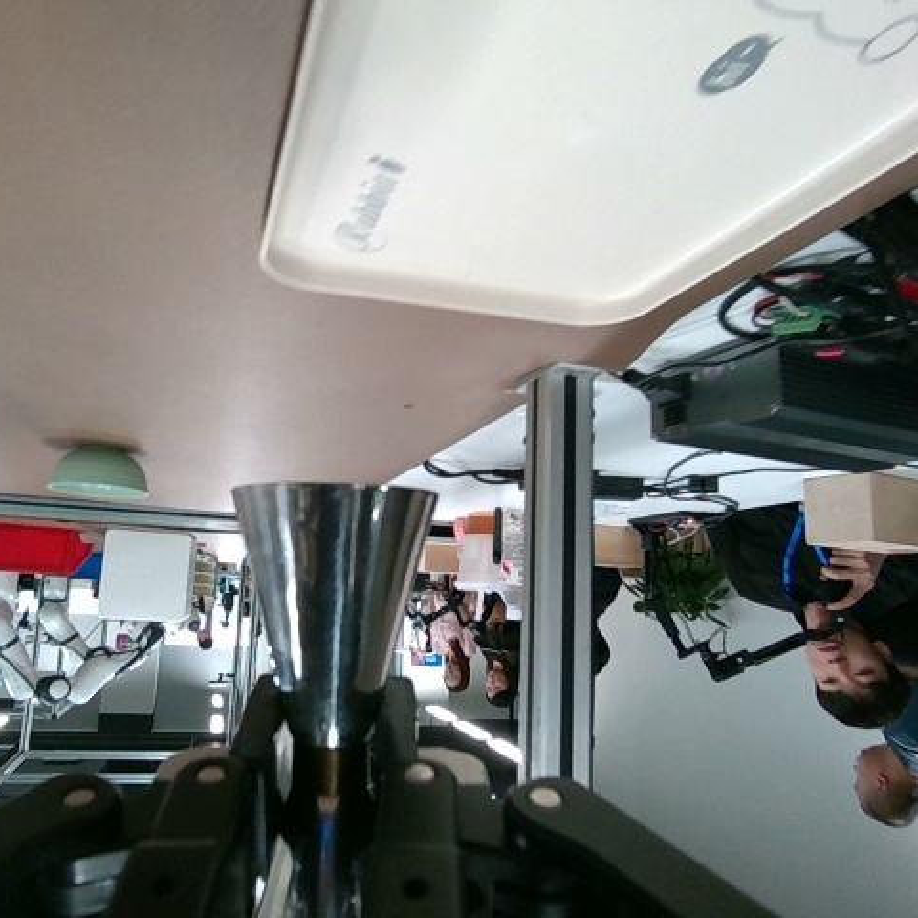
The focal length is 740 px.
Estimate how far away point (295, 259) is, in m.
0.40
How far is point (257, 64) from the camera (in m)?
0.26
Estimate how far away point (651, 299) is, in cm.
41.7
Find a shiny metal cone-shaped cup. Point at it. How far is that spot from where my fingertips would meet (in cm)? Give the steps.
Where the fingertips would meet: at (332, 747), depth ≈ 16.4 cm
Shiny metal cone-shaped cup: at (331, 549), depth ≈ 14.1 cm
Ahead = object depth - fingertip depth = 14.1 - 16.4 = -2.3 cm
Right of the fingertips ≈ 0.1 cm
Down from the fingertips ≈ -4.7 cm
Total distance = sqrt(ahead^2 + right^2 + down^2) = sqrt((-2.3)^2 + 0.1^2 + (-4.7)^2) = 5.2 cm
